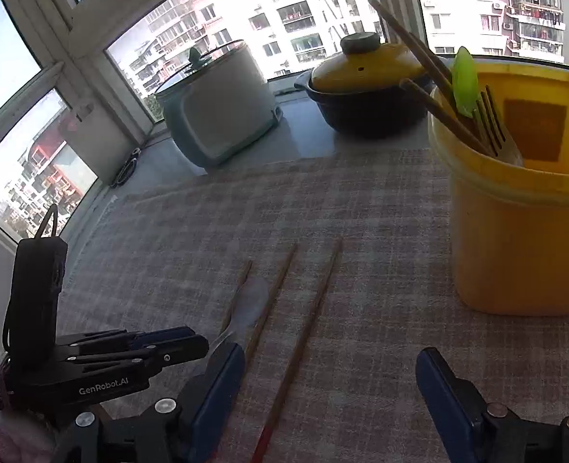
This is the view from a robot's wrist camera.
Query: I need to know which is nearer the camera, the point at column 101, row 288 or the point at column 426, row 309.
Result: point at column 426, row 309
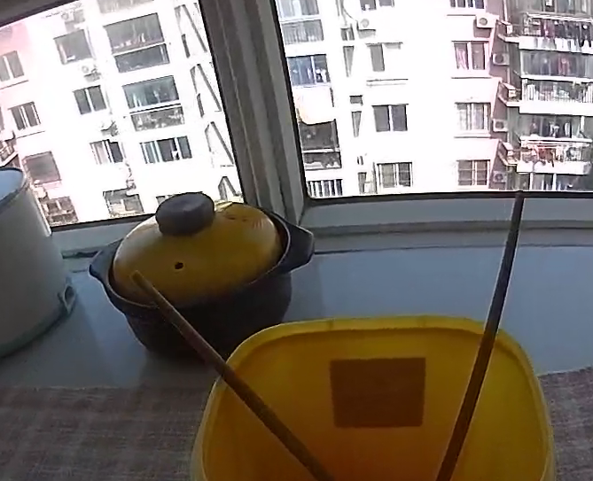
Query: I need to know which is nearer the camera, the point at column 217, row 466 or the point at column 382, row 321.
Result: point at column 217, row 466
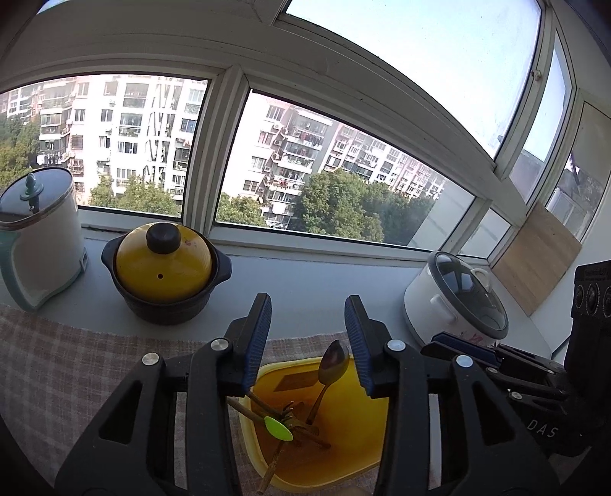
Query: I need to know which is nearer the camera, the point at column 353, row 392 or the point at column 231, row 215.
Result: point at column 353, row 392
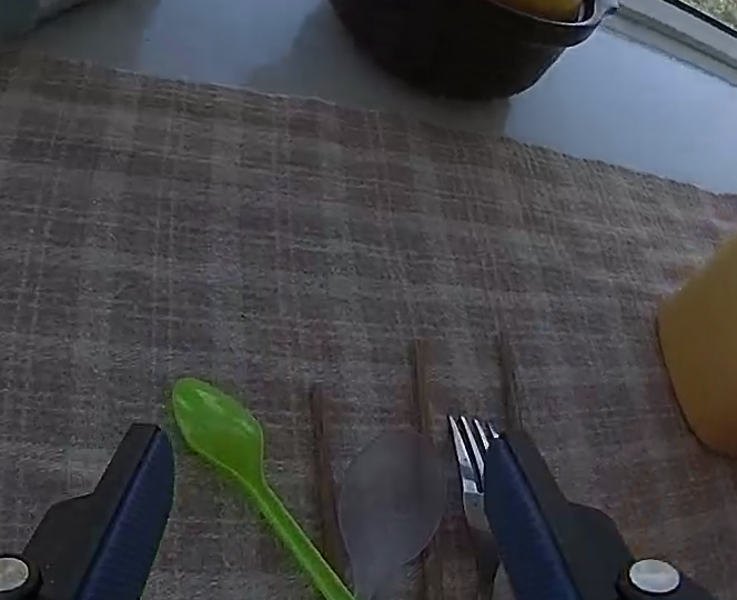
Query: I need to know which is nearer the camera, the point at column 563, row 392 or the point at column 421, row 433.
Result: point at column 421, row 433
